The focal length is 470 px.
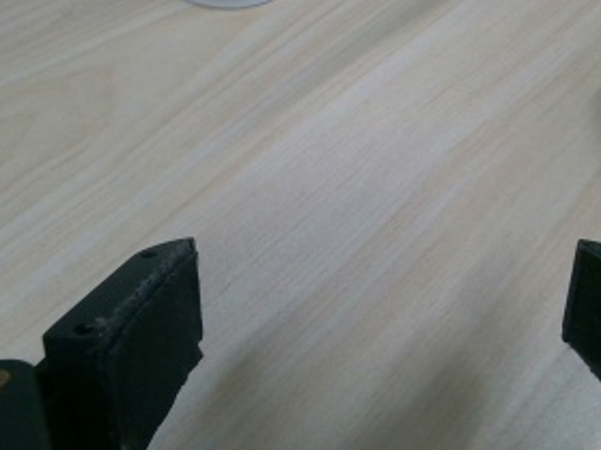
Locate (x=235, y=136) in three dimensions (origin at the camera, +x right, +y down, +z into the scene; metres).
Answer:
(-0.020, -0.029, 0.155)

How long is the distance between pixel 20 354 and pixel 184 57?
0.109 metres

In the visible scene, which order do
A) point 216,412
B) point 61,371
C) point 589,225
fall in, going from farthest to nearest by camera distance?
1. point 589,225
2. point 216,412
3. point 61,371

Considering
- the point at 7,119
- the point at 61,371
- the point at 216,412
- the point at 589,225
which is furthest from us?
the point at 7,119

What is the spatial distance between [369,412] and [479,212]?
0.224ft

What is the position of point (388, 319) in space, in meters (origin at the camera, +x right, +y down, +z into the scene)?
(0.024, 0.026, 0.125)

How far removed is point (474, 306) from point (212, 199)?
0.082 meters

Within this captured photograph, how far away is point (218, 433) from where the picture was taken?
0.370ft

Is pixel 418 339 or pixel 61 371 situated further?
pixel 418 339

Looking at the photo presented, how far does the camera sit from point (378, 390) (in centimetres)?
11.6

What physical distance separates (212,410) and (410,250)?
0.068 metres

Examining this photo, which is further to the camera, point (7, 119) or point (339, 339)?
point (7, 119)

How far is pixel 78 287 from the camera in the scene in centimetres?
13.1

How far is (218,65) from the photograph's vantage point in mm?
170

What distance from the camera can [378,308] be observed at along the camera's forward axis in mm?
126

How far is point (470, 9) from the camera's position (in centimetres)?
18.5

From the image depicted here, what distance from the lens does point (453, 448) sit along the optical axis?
0.357 feet

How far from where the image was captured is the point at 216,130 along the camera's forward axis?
0.156 m

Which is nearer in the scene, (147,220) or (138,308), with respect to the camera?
(138,308)

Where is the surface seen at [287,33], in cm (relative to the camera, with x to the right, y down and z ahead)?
(-0.4, -7.2, 17.8)

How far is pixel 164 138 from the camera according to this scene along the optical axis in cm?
15.4

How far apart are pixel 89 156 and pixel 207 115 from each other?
0.127 ft

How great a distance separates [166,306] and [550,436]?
0.097 meters
